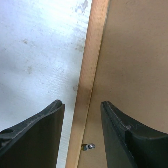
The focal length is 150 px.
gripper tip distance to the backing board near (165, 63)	9 centimeters.
